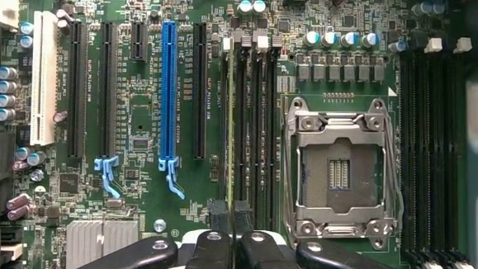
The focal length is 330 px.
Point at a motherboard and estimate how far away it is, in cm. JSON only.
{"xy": [165, 90], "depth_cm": 21.4}
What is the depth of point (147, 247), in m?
0.09
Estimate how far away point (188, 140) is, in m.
0.22
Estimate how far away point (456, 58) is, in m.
0.22
